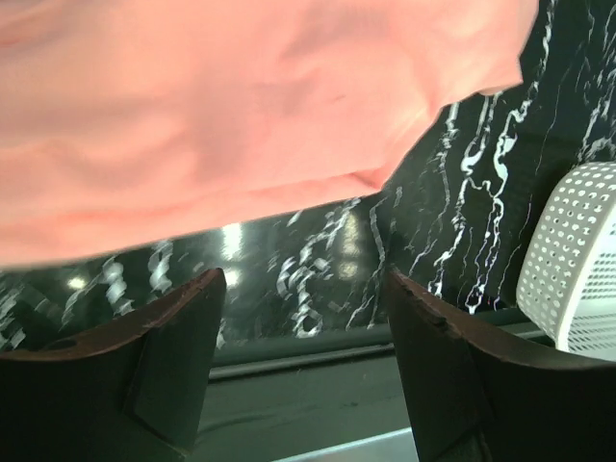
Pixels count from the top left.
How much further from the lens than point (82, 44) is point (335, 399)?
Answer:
~0.187 m
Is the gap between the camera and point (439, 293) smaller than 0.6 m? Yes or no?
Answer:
Yes
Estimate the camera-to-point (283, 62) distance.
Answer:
~0.276 m
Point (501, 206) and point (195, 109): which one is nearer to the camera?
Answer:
Point (195, 109)
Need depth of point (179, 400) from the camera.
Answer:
~0.100 m
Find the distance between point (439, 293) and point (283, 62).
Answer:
~0.290 m
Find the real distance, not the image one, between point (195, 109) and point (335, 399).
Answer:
~0.330 m
